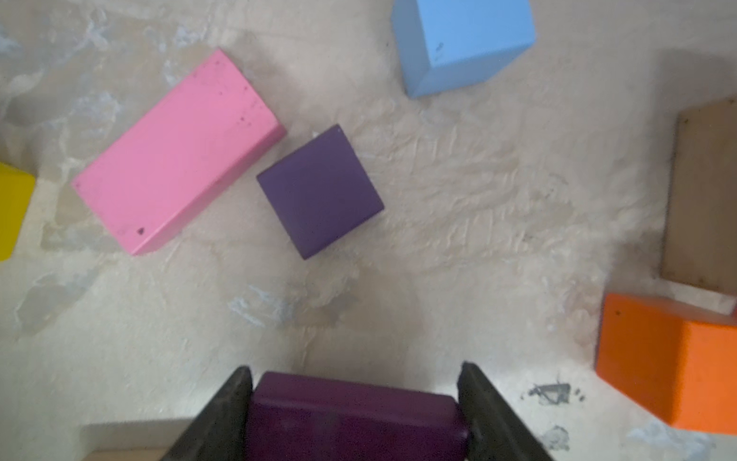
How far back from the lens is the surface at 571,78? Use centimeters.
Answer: 11.9 centimeters
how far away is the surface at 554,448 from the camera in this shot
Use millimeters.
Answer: 130 millimeters
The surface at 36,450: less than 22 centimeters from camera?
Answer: yep
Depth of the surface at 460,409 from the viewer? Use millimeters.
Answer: 95 millimeters
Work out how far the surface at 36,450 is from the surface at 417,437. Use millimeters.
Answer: 137 millimeters
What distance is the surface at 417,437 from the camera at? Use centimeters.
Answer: 8.7 centimeters
